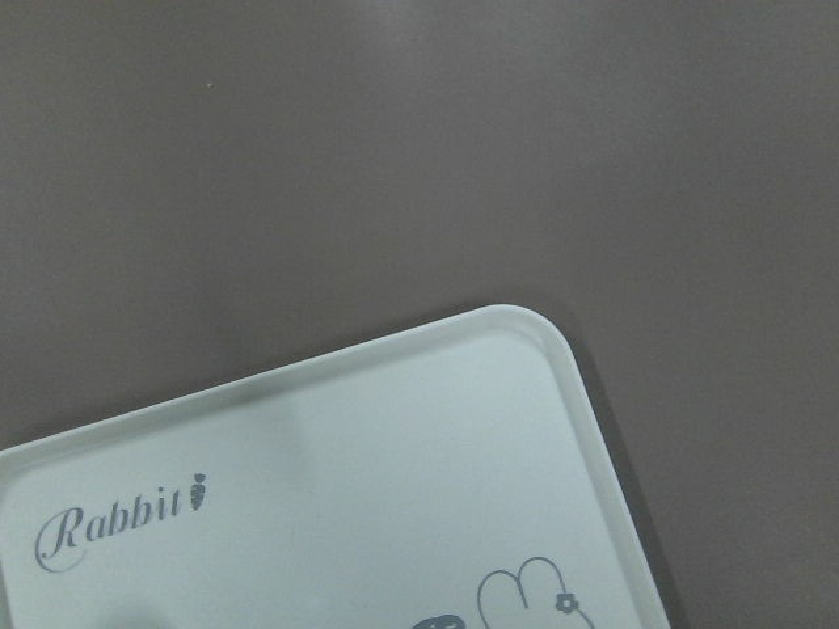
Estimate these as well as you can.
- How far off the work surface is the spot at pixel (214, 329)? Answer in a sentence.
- It's 0mm up.
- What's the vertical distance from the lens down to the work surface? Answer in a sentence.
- It's 307mm up.
